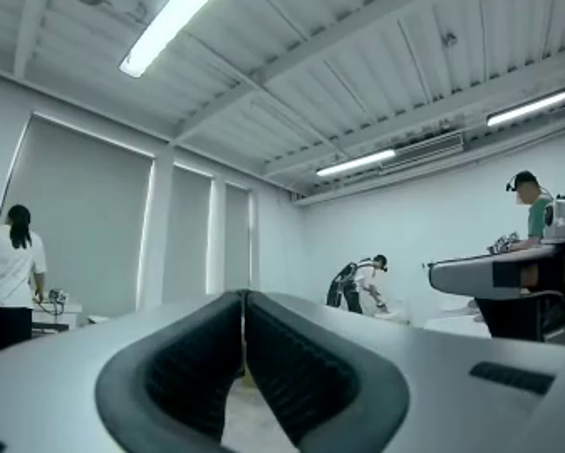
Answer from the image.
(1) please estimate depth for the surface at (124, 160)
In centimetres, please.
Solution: It's 298.0cm away.
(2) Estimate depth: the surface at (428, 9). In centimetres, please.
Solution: 165.4cm, roughly.
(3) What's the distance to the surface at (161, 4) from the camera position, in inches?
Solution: It's about 55.1in away.
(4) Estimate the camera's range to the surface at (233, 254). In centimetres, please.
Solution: About 447.1cm.
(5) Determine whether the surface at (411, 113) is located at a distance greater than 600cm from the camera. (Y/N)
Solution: N
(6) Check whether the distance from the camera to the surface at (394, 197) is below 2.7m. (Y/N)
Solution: N
